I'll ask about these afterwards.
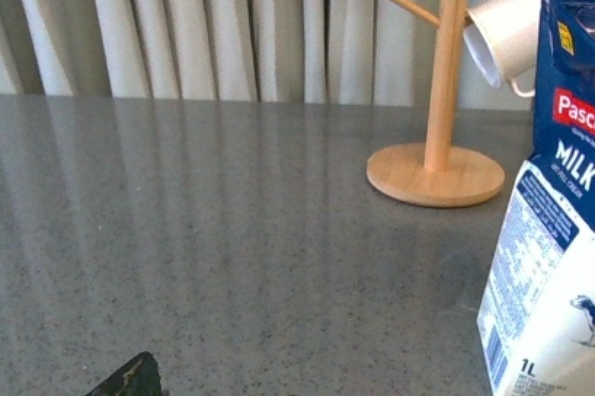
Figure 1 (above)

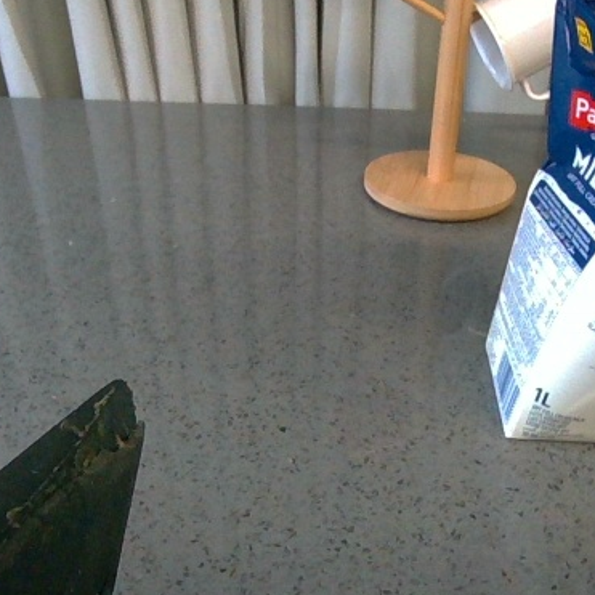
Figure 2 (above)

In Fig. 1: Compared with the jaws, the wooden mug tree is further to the right in the image.
